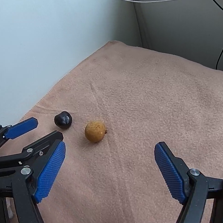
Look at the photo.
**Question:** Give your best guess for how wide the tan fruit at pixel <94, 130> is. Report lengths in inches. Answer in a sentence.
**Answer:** The width of the tan fruit at pixel <94, 130> is 1.1 in.

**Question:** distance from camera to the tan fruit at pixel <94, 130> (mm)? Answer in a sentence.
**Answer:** Seen from the camera, the tan fruit at pixel <94, 130> lies at a depth of 174 mm.

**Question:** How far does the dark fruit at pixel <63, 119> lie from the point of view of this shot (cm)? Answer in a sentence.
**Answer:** The camera is separated from the dark fruit at pixel <63, 119> by 20.6 cm.

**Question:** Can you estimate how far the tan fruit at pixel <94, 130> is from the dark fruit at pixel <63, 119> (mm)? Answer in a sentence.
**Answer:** The dark fruit at pixel <63, 119> and the tan fruit at pixel <94, 130> sit about 62 mm from each other.

